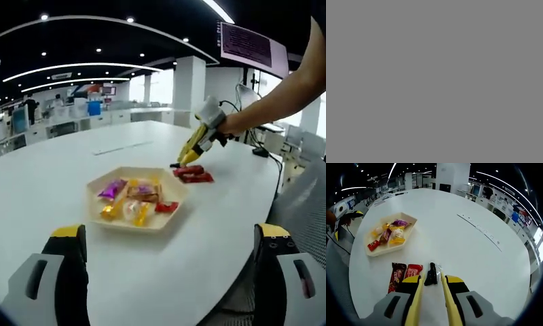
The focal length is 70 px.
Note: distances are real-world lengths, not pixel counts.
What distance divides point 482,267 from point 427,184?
677.2 centimetres

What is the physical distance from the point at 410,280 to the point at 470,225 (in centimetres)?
32.0

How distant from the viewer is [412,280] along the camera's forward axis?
3.32 inches

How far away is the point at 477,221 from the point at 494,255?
217 mm

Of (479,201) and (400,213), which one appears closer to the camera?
(400,213)

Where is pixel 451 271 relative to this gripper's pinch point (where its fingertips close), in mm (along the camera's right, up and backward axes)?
(31, -7, -30)

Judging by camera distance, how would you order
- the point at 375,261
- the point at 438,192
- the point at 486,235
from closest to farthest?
the point at 375,261 → the point at 486,235 → the point at 438,192

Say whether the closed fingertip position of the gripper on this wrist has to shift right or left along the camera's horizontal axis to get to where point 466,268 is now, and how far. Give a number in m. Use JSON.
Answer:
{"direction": "right", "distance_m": 0.072}

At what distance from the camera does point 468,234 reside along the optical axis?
9.75 inches

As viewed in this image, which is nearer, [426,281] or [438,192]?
[426,281]

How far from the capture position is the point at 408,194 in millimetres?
736

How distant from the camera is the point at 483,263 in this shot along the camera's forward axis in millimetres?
169

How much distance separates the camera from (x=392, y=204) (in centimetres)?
47.7

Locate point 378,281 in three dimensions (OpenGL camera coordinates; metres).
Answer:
(-0.136, -0.091, -0.123)

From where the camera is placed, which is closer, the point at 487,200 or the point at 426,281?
the point at 426,281

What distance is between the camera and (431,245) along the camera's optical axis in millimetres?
206

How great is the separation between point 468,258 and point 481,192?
247.5cm

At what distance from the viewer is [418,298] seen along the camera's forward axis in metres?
0.05

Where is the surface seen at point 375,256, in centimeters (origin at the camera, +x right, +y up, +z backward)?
(-18.1, -3.7, -16.4)

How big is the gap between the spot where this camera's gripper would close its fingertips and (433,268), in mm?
29

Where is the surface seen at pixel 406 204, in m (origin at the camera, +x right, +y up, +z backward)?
(-0.203, 0.297, -0.442)

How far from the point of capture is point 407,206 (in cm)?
41.6

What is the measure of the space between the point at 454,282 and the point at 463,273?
8.6 cm

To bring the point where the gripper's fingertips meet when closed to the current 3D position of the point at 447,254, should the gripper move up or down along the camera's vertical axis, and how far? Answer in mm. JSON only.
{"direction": "up", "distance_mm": 29}

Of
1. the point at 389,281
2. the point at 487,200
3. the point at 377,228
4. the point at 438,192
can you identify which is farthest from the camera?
the point at 487,200

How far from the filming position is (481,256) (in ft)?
0.61

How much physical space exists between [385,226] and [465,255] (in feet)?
0.96
